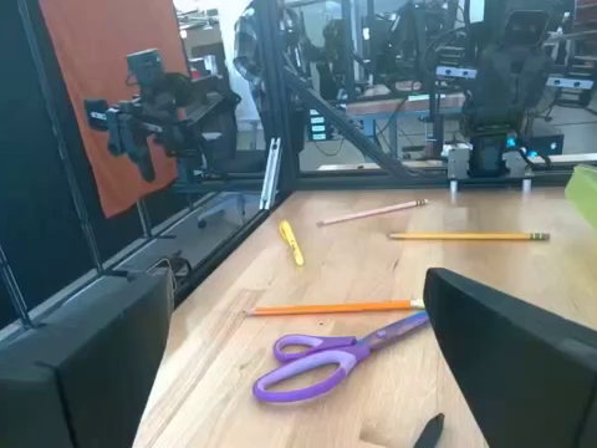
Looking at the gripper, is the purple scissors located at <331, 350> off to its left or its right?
Right

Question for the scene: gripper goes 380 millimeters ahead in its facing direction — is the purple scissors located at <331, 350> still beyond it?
Nope

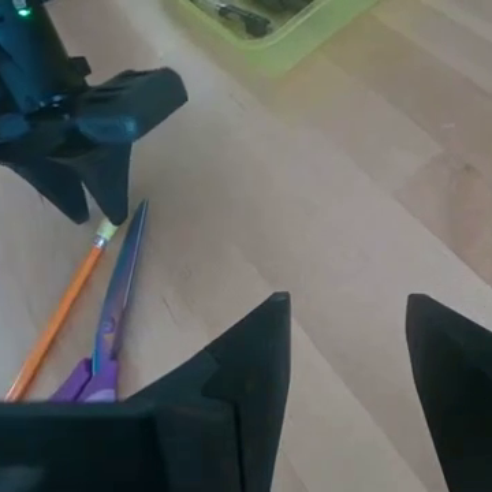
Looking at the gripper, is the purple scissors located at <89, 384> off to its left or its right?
Left

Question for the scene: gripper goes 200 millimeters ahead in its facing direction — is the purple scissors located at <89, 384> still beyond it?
Nope

